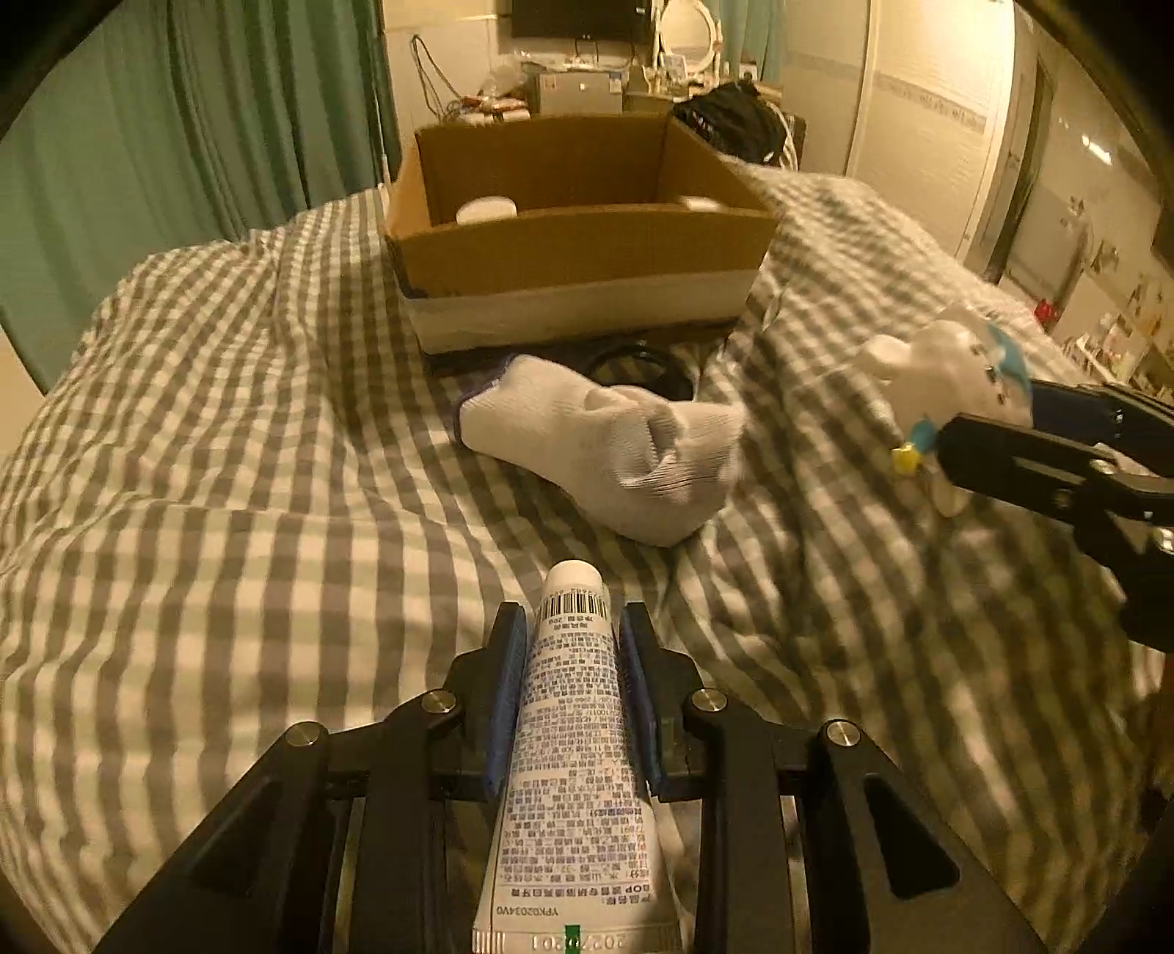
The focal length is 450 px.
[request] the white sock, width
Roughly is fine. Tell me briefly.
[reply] About 0.05 m.
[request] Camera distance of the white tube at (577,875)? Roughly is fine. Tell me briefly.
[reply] Approximately 0.05 m.
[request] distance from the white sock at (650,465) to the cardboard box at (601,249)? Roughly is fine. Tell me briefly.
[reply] The distance is about 0.13 m.
